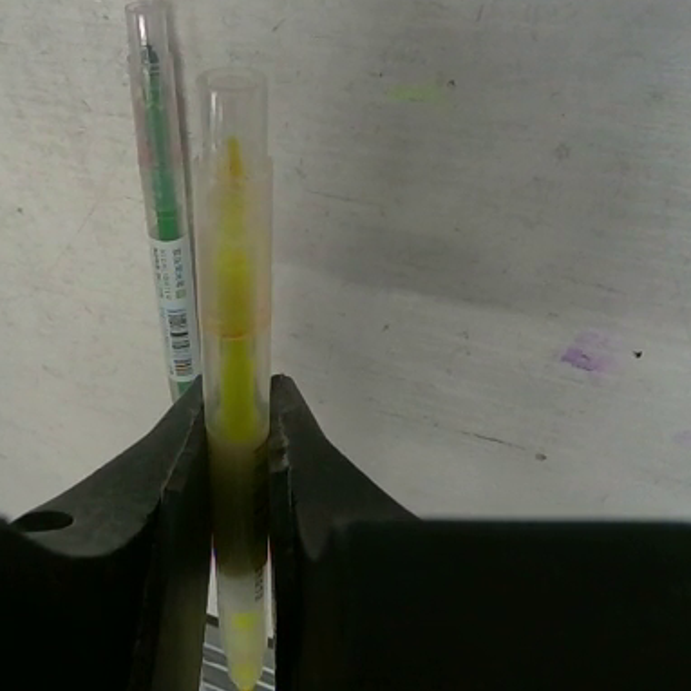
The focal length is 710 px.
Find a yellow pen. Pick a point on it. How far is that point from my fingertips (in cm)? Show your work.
Where the fingertips would meet: pixel (245, 391), depth ≈ 14.9 cm
Yellow pen: pixel (232, 167), depth ≈ 9.7 cm
Ahead = object depth - fingertip depth = 9.7 - 14.9 = -5.2 cm
Right of the fingertips ≈ 0.0 cm
Down from the fingertips ≈ -3.6 cm
Distance = √(ahead² + right² + down²) = √((-5.2)² + 0.0² + (-3.6)²) = 6.3 cm
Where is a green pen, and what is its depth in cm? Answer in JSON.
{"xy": [152, 66], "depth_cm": 14.4}
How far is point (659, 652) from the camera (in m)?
0.03
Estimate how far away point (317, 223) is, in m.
0.16
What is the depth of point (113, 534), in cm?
7.0
